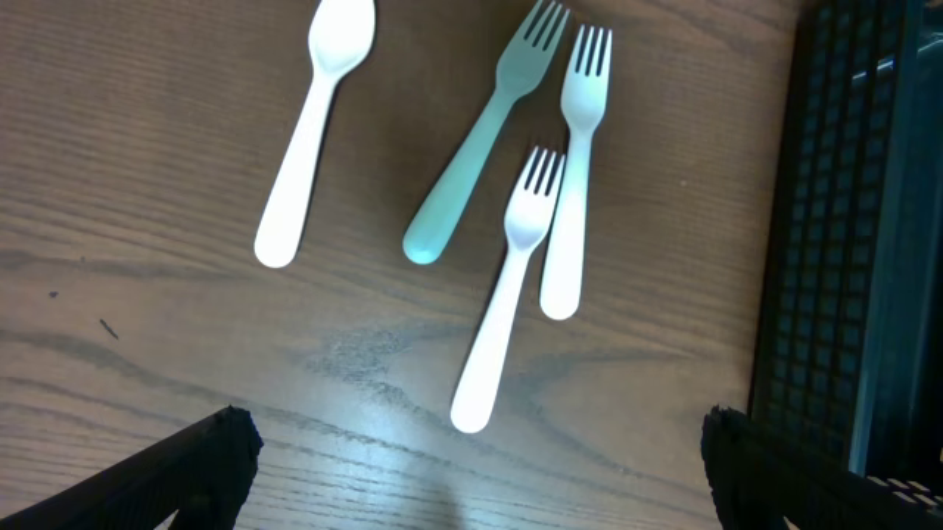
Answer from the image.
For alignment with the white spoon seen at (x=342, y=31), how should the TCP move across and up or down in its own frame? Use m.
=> The sideways and vertical offset from the gripper's axis to the white spoon seen at (x=342, y=31) is 0.071 m left and 0.073 m up.
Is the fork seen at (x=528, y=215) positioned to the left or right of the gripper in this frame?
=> Hmm, right.
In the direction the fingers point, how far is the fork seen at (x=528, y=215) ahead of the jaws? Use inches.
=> I'd say 7.1 in.
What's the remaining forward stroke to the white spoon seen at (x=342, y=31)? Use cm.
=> Estimated 21.6 cm.
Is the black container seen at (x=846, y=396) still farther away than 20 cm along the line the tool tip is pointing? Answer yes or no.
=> No.
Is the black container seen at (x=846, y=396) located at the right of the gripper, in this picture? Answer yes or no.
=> Yes.
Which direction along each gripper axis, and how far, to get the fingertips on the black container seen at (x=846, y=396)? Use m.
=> Move 0.163 m right, 0.070 m down and 0.091 m forward.
